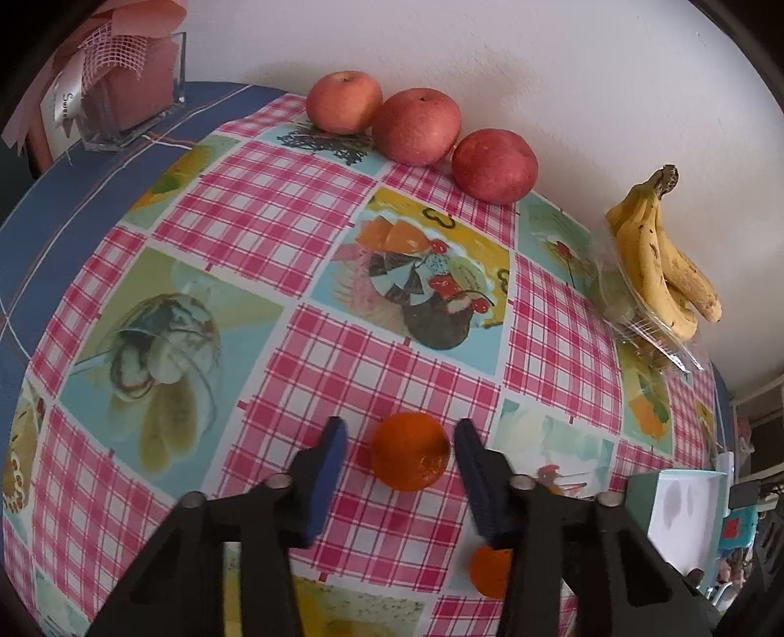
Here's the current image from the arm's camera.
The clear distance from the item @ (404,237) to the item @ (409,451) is 10.3 cm.
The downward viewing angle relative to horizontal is 60°.
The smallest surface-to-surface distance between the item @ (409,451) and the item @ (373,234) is 10.2 cm.
